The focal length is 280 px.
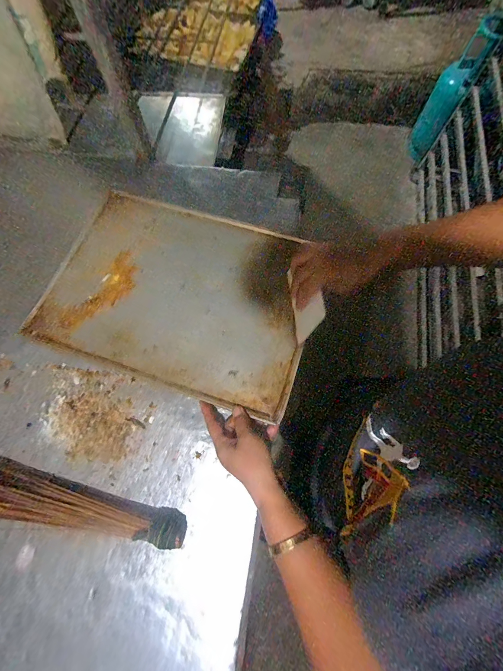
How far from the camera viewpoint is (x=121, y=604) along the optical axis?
0.345 meters

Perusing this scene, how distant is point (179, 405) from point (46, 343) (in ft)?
0.826

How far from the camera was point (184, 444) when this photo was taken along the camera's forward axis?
16.26 inches

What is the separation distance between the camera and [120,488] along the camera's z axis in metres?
0.393

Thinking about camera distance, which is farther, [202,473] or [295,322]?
[295,322]

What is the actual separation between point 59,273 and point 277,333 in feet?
1.327

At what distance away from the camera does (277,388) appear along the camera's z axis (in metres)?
0.422

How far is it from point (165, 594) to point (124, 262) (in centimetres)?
49.9

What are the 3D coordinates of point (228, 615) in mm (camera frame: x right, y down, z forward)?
(-29, 355, 357)

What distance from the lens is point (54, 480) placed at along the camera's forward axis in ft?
1.297

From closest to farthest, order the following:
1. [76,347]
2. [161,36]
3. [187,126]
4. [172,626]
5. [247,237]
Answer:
[172,626] < [76,347] < [247,237] < [187,126] < [161,36]

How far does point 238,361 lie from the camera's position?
17.37 inches

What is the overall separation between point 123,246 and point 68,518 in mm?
439

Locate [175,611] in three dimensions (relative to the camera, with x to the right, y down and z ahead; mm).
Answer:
(-93, 340, 346)

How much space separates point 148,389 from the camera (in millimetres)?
435

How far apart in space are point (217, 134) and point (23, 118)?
0.437 metres

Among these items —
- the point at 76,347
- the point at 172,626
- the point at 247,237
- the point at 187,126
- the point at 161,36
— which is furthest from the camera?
the point at 161,36

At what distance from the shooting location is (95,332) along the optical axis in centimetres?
46.9

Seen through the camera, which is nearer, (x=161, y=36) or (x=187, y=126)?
(x=187, y=126)

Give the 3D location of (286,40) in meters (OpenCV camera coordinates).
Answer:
(0.246, -2.081, 1.989)

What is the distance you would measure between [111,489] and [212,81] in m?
1.451

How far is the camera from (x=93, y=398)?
1.412 ft

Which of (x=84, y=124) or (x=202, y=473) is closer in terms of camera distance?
(x=202, y=473)
